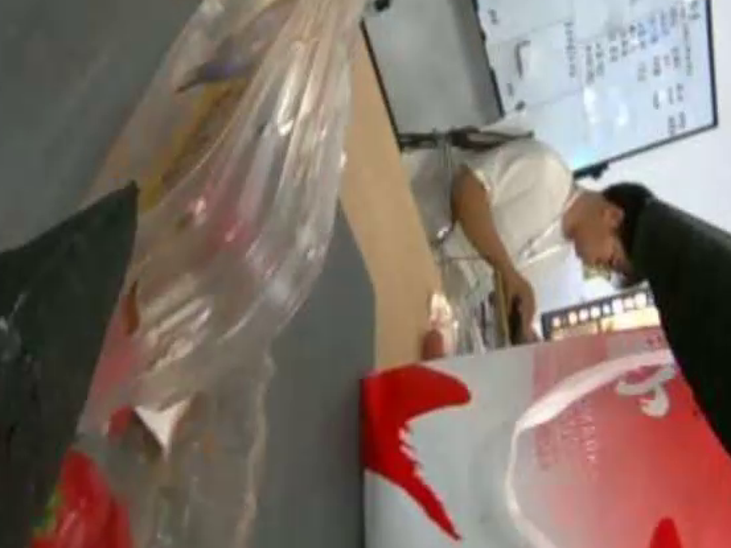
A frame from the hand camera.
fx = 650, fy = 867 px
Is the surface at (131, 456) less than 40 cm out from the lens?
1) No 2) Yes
2
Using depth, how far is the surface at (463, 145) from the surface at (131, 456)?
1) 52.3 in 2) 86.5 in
2
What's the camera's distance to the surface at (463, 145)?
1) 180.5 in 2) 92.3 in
2
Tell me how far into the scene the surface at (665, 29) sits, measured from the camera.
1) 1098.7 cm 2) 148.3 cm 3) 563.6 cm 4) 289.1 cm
4
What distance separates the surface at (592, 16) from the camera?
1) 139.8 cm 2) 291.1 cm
2
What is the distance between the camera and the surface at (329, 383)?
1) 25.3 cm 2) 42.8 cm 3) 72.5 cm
2
